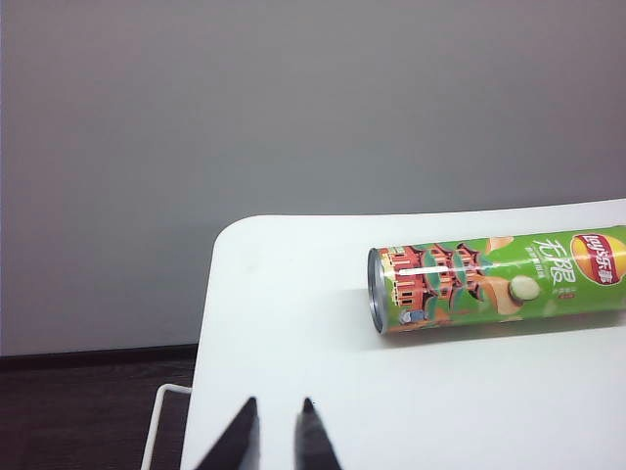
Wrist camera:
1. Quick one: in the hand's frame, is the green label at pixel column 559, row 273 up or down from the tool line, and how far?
3.9 in down
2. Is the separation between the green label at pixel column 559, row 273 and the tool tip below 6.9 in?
nope
